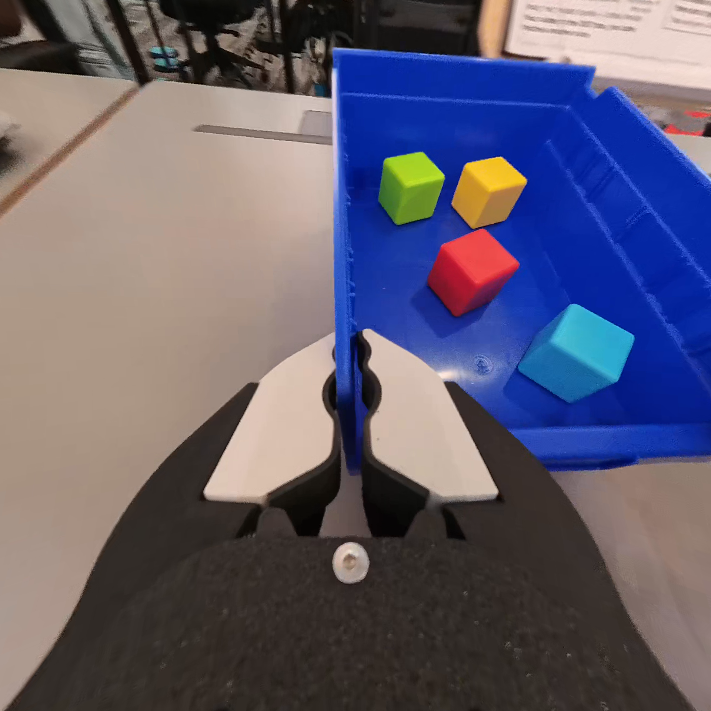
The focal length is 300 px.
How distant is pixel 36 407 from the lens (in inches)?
8.00

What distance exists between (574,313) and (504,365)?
0.054 meters

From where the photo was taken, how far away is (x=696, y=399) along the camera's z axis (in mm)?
167

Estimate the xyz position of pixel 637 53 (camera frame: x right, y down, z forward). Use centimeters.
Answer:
(26.9, -28.9, 28.5)

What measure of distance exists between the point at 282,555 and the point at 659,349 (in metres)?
0.247

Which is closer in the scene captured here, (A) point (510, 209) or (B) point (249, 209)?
(A) point (510, 209)

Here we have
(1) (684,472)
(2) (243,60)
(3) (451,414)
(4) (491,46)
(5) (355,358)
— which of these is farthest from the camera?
(2) (243,60)

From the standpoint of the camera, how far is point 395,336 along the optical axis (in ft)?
0.737

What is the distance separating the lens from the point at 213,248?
303 millimetres

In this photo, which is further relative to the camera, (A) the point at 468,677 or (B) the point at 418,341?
(B) the point at 418,341

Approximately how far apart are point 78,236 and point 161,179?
0.121 m

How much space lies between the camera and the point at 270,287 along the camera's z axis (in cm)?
28.0

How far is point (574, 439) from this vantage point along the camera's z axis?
13.6cm

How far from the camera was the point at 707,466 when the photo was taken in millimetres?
216

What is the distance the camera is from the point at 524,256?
0.901 ft

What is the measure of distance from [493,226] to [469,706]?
0.330 metres

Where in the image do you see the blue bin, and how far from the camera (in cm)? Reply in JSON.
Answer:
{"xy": [461, 80], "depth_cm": 24.1}

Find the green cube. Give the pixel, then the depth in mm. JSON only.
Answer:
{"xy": [411, 187], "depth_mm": 248}

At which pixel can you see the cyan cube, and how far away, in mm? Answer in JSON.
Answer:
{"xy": [576, 351], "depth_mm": 176}

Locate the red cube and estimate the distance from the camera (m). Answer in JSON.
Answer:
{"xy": [472, 271], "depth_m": 0.203}

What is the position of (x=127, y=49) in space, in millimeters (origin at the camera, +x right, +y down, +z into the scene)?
(-1491, -2005, 1951)
